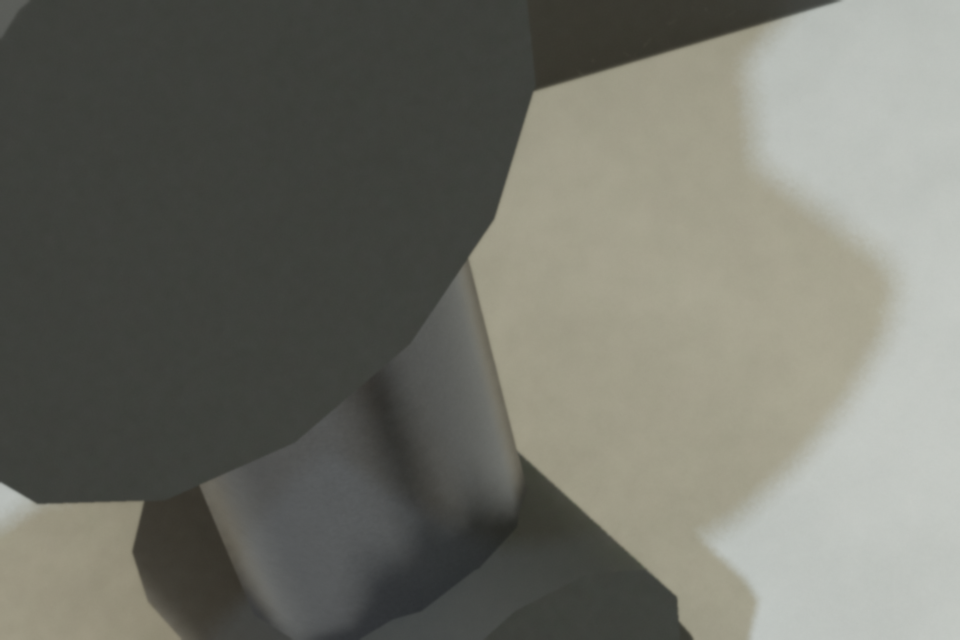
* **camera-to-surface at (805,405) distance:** 72 centimeters
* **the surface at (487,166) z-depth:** 31 centimeters
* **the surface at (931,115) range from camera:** 77 centimeters
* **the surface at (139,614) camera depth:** 75 centimeters
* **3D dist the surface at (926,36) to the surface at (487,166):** 49 centimeters
